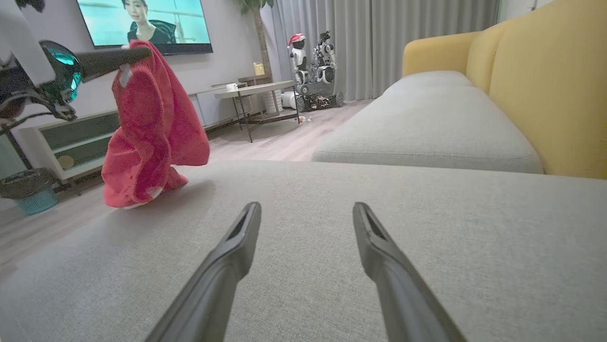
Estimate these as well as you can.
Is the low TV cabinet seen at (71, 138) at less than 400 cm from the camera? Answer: Yes
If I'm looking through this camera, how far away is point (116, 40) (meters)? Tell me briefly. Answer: Point (116, 40) appears at a camera distance of 1.880 m.
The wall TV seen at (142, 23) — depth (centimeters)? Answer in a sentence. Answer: Looking through the camera, the wall TV seen at (142, 23) is about 202.5 cm away.
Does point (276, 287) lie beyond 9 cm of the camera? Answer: Yes
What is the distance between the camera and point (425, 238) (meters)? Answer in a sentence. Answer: The estimated depth of point (425, 238) from the camera is 0.235 m.
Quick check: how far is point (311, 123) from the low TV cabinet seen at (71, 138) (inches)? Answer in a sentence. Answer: The low TV cabinet seen at (71, 138) lies at a distance from point (311, 123) of about 81.0 in.
